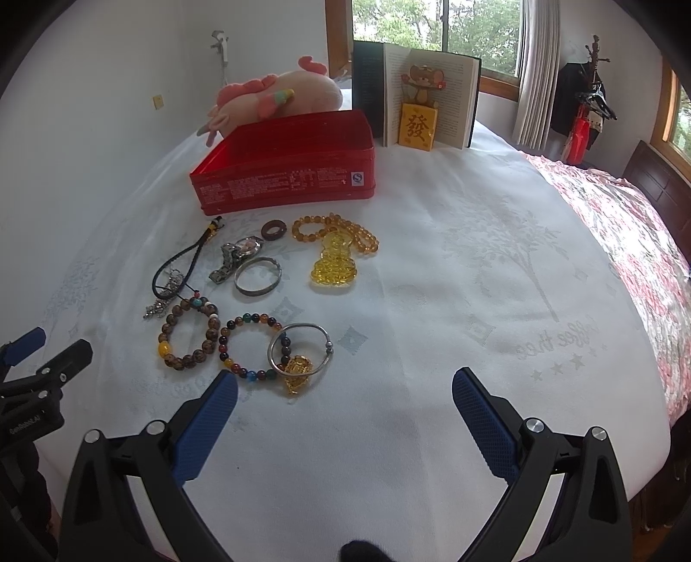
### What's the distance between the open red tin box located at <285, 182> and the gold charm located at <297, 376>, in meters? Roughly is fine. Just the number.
0.24

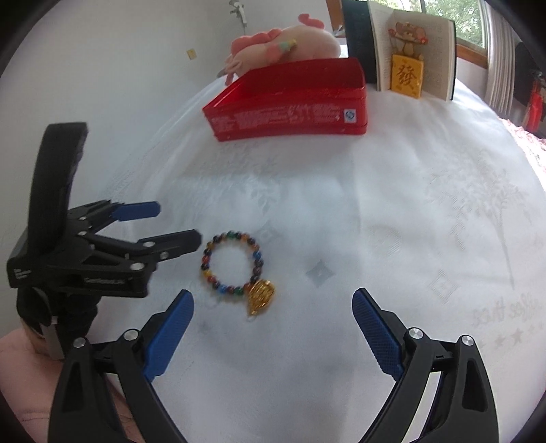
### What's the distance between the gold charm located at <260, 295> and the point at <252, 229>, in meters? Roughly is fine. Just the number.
0.07

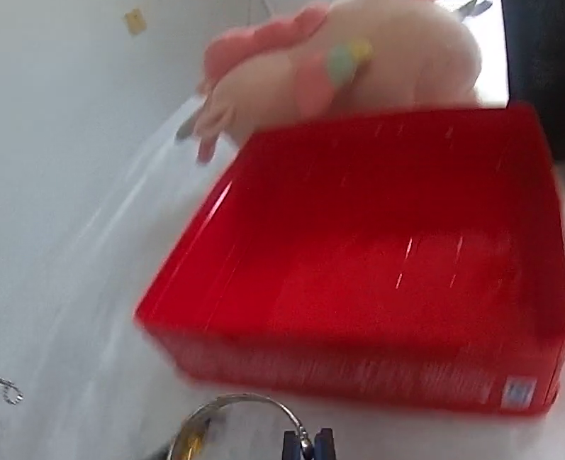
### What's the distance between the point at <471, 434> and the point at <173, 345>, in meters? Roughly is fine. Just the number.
0.18

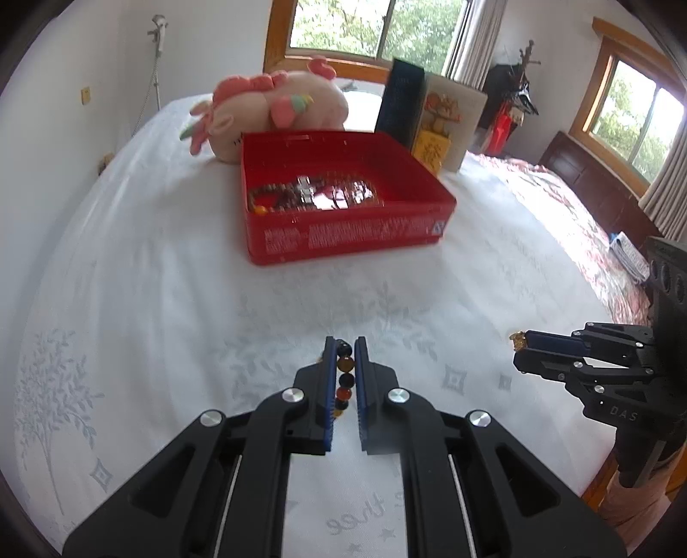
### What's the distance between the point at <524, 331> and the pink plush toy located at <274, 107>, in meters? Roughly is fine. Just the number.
0.48

